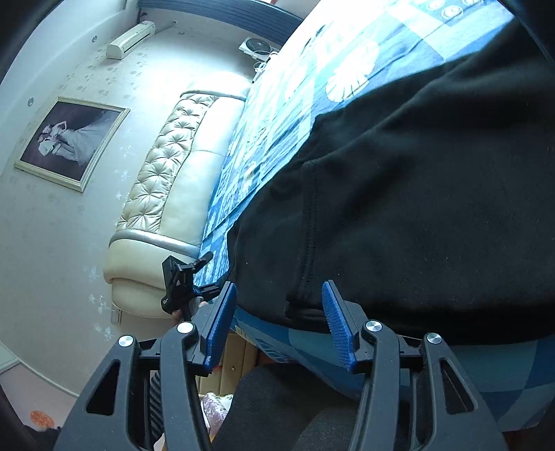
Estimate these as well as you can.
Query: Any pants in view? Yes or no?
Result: yes
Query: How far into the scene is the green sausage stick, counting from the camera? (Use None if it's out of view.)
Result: None
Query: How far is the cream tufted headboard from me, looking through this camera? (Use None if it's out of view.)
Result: roughly 1.053 meters
